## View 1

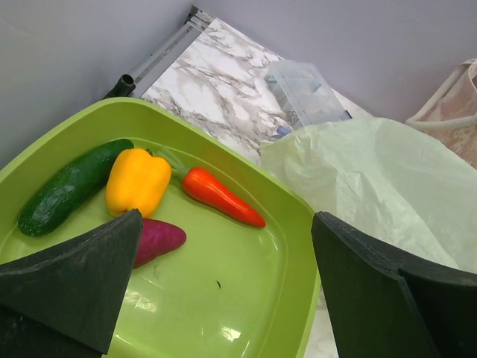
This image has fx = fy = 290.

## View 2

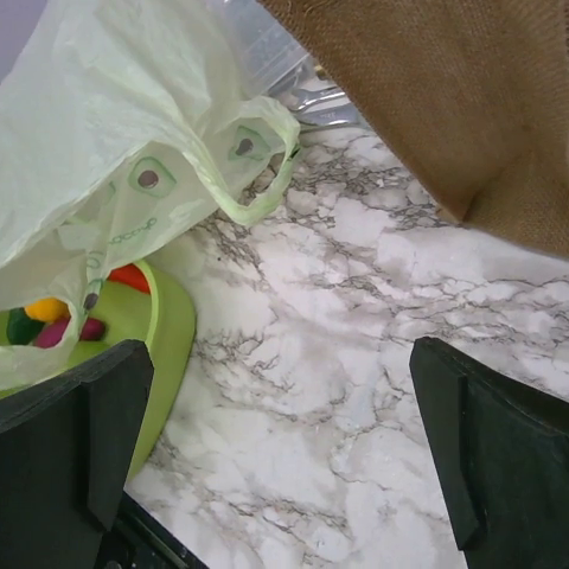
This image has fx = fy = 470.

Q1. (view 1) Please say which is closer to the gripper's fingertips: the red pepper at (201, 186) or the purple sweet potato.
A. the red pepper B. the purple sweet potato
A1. B.

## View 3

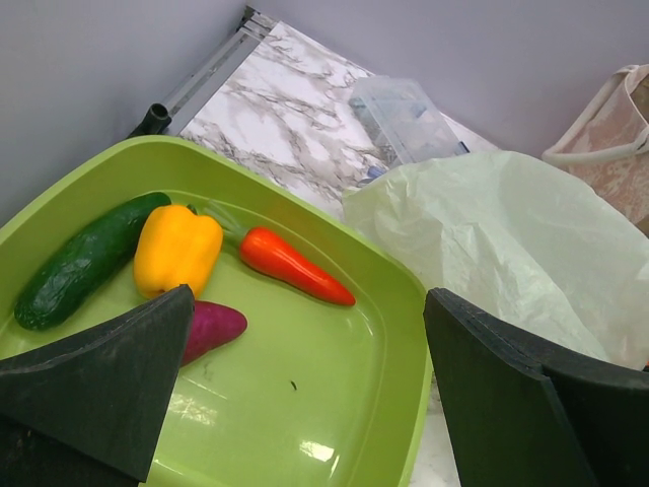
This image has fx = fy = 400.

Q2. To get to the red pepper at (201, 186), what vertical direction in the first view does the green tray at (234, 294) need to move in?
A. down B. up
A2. B.

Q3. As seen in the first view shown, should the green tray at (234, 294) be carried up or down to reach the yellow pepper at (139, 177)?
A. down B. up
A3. B.

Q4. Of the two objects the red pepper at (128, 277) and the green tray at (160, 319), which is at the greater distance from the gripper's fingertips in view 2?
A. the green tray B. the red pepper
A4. B.

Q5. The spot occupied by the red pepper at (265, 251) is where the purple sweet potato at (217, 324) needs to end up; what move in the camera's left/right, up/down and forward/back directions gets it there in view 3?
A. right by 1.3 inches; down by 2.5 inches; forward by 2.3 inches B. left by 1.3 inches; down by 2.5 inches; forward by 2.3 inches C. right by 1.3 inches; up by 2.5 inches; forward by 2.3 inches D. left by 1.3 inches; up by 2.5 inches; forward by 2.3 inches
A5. C.

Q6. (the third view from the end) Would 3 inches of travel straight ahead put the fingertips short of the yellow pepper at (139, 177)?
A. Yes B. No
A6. A.

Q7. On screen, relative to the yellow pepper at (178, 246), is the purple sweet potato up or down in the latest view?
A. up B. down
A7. B.

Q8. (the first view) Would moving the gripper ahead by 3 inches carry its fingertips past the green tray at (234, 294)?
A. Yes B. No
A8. A.

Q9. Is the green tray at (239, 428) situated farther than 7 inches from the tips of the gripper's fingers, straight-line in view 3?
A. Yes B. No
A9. A.

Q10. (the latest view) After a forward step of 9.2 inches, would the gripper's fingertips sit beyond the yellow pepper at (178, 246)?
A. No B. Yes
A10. B.

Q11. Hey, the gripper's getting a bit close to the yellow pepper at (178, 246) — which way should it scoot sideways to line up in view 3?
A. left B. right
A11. A.

